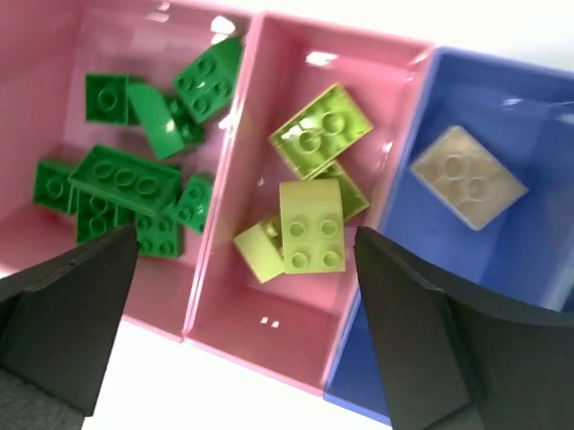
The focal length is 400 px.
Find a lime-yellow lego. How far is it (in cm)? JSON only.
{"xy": [309, 203], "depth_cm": 20.5}
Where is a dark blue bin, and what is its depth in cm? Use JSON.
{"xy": [514, 106], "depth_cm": 20.8}
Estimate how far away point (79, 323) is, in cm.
10.5
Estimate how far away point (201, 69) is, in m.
0.232
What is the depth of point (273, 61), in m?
0.197
